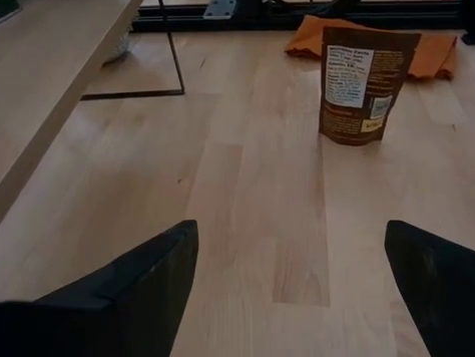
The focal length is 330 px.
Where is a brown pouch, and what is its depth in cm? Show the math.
Position in the image: (367, 81)
Endpoints: (321, 84), (400, 90)
Span in the image = √((400 − 321)² + (90 − 84)²) = 79 px
Physical span ≈ 7.5 cm
Depth = focal length × physical span ÷ span in the image = 330 × 7.5 ÷ 79 = 31.3 cm
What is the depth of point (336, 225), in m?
0.288
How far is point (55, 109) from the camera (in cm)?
17.7
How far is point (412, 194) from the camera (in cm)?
30.7
